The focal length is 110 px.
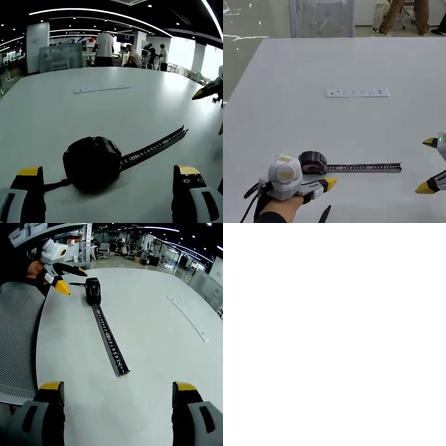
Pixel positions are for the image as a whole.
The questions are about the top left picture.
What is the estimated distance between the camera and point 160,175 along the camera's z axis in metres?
0.174

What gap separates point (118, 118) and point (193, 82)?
1.598m

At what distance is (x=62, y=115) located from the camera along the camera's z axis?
316 millimetres

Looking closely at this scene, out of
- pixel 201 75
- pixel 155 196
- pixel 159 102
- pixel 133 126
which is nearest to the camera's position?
pixel 155 196

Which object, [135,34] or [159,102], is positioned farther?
[135,34]

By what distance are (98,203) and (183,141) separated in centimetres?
26.6

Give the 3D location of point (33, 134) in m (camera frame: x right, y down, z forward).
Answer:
(-0.206, 0.060, 0.231)

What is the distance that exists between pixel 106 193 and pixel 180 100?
58.1 centimetres

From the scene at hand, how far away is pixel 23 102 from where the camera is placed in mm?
364

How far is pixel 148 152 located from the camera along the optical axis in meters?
0.217

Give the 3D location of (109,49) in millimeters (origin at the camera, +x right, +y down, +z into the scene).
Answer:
(-75, -1611, 2553)

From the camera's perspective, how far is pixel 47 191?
0.127m

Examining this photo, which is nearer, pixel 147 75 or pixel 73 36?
pixel 147 75

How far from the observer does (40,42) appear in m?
3.578

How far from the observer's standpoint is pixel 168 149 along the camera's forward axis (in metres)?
0.232

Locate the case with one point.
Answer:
[93, 161]

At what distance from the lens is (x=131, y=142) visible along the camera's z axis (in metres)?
0.247

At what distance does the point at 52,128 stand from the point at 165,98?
1.671ft
